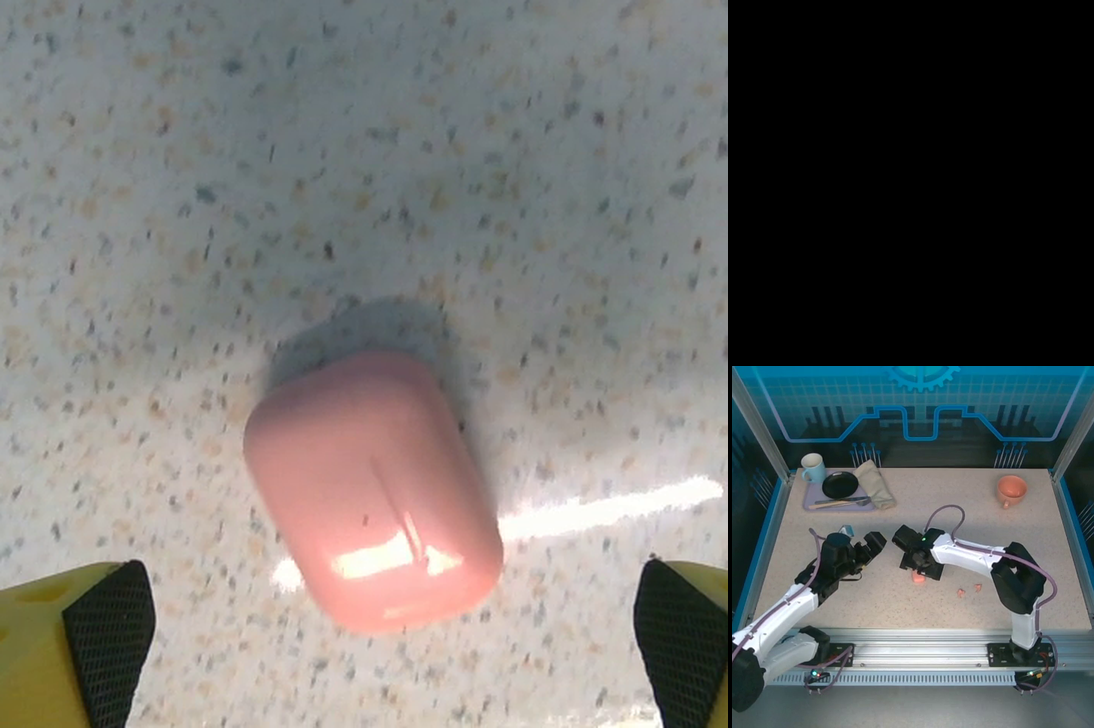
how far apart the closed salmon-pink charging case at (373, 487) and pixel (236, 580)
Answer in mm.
57
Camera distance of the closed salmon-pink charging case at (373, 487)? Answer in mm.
120
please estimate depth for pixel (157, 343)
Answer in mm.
142
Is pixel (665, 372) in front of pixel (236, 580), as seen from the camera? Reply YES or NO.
YES
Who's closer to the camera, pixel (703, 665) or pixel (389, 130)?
pixel (703, 665)
